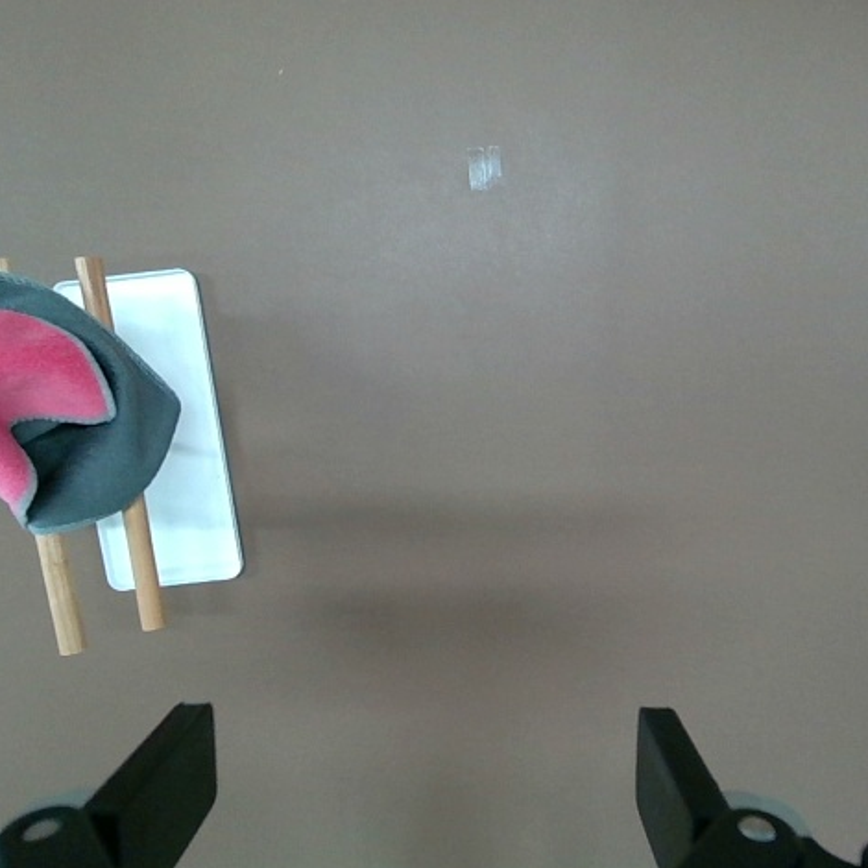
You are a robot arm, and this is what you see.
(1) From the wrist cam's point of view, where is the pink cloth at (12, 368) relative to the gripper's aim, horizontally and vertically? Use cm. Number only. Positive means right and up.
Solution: (-22.8, +8.6)
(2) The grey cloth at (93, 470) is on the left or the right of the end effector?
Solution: left
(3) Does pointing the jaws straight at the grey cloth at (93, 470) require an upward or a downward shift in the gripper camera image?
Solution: up
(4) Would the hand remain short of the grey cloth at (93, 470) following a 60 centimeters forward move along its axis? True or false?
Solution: False
